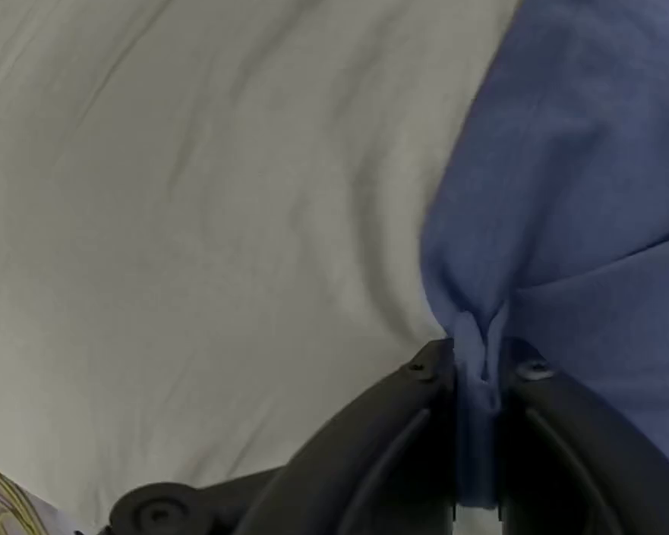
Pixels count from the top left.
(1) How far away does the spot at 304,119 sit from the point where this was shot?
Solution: 12.6cm.
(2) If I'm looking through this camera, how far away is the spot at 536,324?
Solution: 11.1cm.
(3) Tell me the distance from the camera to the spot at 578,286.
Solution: 10.9cm.
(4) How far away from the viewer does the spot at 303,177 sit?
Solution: 12.5cm.
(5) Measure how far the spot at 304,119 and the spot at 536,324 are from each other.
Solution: 9.0cm.
